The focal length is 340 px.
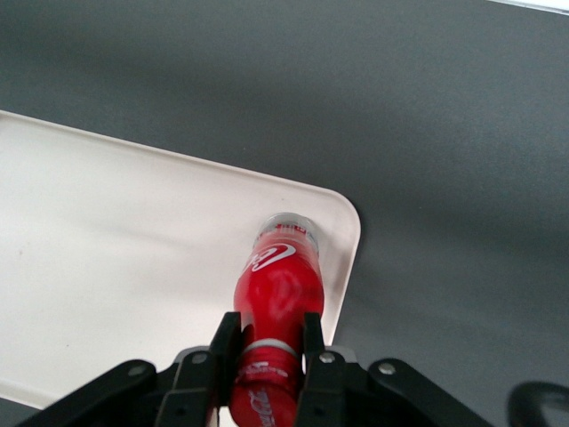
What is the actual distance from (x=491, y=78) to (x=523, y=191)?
0.329 ft

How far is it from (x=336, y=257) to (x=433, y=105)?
0.513ft

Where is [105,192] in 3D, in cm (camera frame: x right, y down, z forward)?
(-17.3, -2.0, 32.2)

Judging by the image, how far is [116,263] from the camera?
32.4 cm

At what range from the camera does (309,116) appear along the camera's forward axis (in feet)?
0.993

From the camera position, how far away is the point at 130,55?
31.3 centimetres

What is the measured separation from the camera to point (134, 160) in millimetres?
318

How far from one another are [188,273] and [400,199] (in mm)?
204

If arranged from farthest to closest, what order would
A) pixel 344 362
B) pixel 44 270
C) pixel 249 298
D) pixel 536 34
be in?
pixel 44 270 > pixel 536 34 > pixel 249 298 > pixel 344 362

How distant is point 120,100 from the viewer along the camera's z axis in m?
0.316

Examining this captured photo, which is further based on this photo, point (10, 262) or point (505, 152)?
point (10, 262)

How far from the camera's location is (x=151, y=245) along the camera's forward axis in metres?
0.321

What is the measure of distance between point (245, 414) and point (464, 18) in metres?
0.334

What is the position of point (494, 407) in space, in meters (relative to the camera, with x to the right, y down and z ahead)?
(0.183, 0.173, 0.302)

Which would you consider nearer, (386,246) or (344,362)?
(344,362)

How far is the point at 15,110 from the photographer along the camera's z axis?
32.5cm

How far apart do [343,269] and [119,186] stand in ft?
0.728

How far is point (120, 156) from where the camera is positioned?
1.047 feet

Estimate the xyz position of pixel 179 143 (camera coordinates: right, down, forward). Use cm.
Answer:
(-10.0, -6.4, 31.3)

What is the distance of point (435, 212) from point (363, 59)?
0.147 m

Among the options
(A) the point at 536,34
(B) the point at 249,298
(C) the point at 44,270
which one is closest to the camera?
(B) the point at 249,298

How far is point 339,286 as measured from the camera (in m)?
0.307
